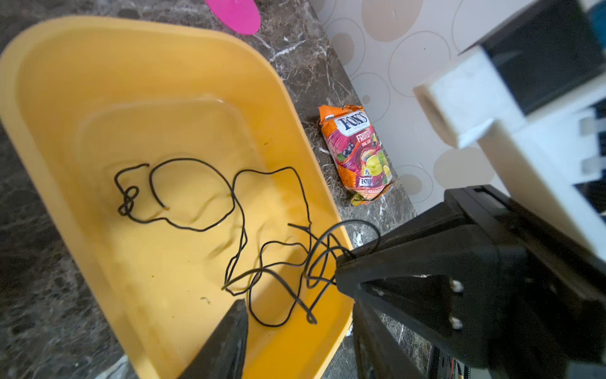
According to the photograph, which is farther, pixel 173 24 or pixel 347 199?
pixel 347 199

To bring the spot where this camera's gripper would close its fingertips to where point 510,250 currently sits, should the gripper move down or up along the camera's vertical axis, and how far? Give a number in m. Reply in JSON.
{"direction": "up", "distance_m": 0.027}

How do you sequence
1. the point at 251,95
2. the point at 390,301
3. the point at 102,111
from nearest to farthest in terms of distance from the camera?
1. the point at 390,301
2. the point at 102,111
3. the point at 251,95

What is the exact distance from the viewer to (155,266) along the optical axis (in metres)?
0.154

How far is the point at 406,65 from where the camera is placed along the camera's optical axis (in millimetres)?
408

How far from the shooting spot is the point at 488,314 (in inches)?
3.77

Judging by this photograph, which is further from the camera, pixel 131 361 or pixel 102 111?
pixel 102 111

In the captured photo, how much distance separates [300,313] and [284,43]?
1.071ft

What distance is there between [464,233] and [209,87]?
0.708 feet

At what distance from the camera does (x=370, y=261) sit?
0.124 m

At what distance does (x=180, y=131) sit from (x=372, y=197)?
0.262 m

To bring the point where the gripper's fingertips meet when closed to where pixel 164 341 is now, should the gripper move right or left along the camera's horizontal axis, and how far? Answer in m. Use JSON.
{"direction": "left", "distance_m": 0.092}

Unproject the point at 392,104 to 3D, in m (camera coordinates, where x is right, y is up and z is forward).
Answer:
(0.199, 0.170, 0.457)

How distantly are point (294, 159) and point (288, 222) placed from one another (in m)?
0.070

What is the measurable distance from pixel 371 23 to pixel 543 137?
17.12 inches

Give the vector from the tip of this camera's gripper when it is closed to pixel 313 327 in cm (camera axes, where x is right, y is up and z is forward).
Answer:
(1.3, -6.2, 9.2)

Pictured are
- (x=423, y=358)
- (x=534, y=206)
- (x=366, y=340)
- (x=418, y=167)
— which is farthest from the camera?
(x=418, y=167)

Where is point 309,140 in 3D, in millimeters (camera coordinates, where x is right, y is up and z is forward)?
(13, 65, 299)

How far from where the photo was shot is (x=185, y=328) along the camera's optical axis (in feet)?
0.516

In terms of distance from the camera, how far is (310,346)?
170 millimetres

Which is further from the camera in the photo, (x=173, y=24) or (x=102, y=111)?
(x=173, y=24)

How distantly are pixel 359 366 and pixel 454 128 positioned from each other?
0.094 metres

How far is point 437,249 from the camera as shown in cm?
10.3

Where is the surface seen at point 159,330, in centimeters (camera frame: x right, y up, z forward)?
(-9.6, -9.1, 14.5)

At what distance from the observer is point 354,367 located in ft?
0.862

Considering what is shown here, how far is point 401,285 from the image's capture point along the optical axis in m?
0.132

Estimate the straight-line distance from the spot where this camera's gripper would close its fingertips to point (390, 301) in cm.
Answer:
6.4
